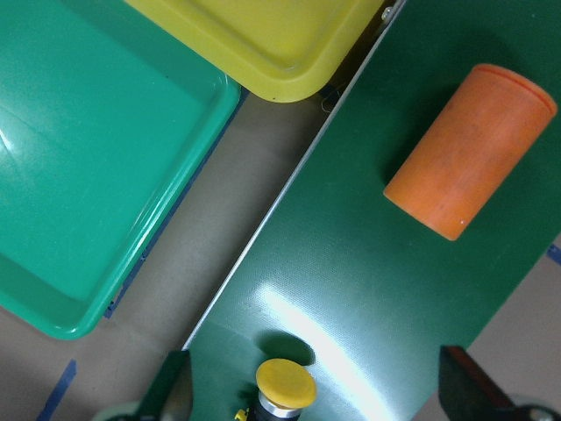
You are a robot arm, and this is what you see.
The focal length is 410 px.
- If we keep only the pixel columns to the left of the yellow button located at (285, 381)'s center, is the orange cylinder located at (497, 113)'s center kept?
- No.
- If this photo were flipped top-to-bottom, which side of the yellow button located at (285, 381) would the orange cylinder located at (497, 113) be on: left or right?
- Right.
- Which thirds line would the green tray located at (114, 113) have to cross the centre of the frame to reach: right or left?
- Right.
